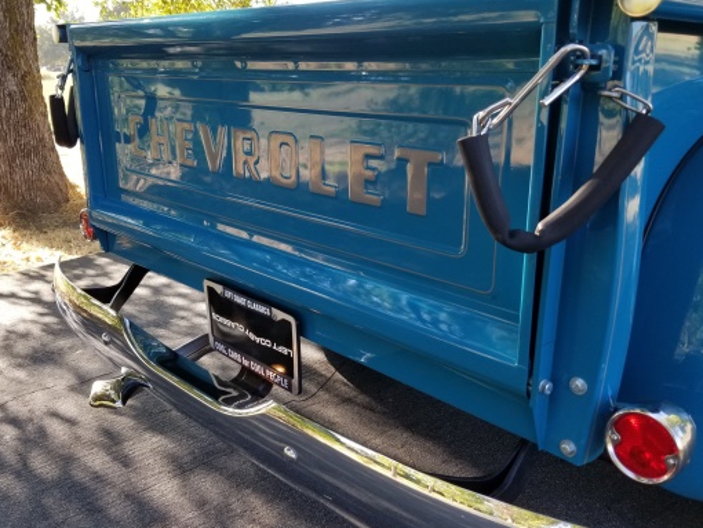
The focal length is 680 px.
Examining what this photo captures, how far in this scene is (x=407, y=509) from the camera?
64.0 inches

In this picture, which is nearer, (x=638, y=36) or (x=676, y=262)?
(x=638, y=36)

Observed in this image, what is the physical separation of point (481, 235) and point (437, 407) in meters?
1.83

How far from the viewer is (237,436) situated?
208 cm

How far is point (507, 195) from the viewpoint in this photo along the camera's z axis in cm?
151

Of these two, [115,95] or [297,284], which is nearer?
[297,284]

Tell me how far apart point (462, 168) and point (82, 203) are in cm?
636

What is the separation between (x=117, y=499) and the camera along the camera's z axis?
8.41 ft

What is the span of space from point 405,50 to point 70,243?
5266mm

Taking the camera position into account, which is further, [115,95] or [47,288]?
[47,288]

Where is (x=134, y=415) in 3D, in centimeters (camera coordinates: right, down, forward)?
(-103, 72, 319)

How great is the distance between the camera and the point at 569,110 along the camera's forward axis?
129 cm

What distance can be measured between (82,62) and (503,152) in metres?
1.99

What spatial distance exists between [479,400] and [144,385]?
1.32 meters

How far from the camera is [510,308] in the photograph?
1569mm

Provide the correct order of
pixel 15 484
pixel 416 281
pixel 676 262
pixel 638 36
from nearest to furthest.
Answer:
pixel 638 36, pixel 676 262, pixel 416 281, pixel 15 484

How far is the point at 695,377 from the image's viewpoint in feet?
4.83

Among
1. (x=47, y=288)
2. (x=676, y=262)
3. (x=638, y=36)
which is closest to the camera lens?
(x=638, y=36)

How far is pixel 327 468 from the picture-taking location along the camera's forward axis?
179 cm

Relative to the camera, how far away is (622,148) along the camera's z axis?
118cm

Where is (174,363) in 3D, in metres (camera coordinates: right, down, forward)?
(-0.61, 0.34, 2.33)

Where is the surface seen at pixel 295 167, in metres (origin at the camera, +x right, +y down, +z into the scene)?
(-0.17, -0.29, 2.05)

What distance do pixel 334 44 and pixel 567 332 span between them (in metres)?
0.92
